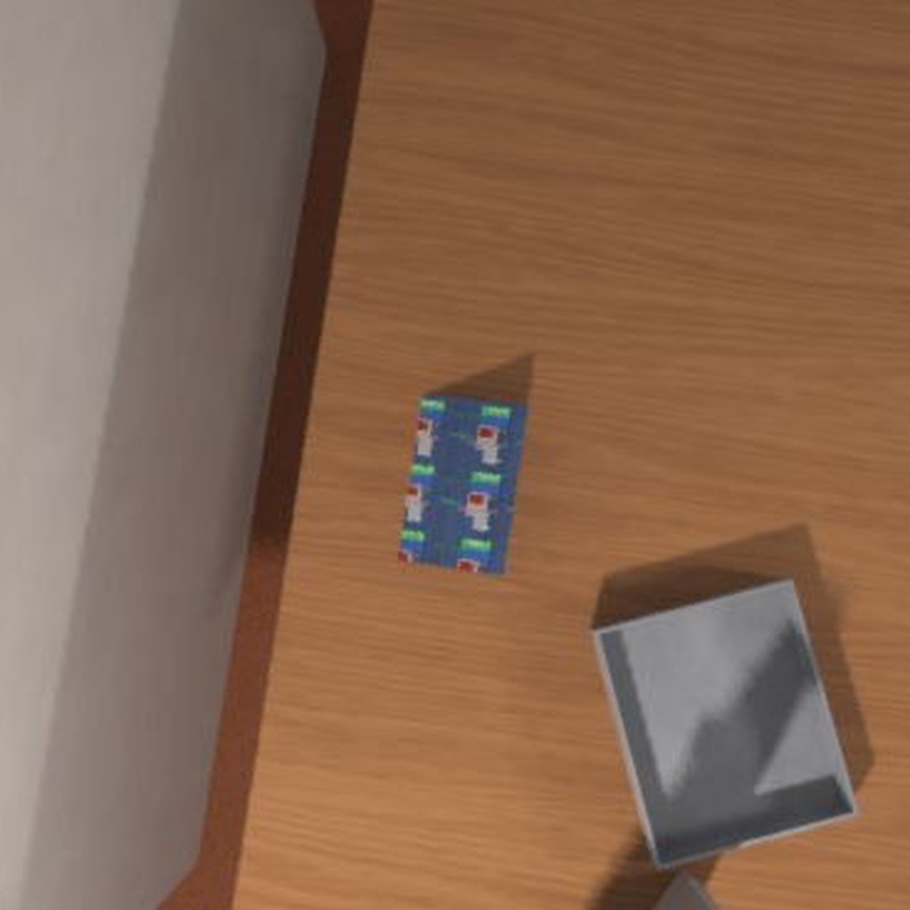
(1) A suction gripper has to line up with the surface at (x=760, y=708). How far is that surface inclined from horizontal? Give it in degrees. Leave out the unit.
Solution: 0
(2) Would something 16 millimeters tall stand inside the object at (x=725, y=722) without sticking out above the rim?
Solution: Yes
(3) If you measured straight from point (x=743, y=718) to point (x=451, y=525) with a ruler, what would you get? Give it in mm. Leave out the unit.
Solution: 261
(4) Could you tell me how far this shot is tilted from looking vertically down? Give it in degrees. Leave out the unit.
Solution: 5
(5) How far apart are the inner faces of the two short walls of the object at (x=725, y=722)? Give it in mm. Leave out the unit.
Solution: 167
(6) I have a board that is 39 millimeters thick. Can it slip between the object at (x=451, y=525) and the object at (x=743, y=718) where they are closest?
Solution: Yes
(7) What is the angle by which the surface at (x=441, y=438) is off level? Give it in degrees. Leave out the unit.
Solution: 19
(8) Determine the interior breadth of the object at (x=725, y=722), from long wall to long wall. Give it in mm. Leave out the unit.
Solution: 145
